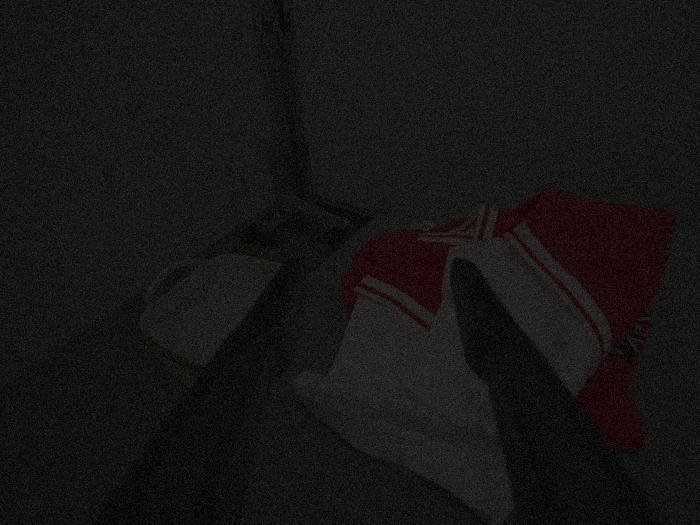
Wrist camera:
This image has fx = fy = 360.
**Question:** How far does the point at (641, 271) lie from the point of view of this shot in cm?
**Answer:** around 19.1 cm

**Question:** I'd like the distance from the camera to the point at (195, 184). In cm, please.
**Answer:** around 71.8 cm

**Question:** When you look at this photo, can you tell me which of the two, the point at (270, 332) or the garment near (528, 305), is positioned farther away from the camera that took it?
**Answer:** the garment near (528, 305)

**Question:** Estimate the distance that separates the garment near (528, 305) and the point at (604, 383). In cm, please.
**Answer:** around 5.5 cm

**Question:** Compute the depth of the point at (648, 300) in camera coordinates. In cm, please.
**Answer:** around 19.2 cm

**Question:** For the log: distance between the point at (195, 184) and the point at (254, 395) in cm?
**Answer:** around 73.2 cm

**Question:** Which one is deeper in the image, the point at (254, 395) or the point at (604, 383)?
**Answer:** the point at (604, 383)

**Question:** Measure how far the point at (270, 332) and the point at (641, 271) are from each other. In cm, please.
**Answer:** around 21.5 cm

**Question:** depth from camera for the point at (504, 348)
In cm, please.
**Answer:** around 7.4 cm

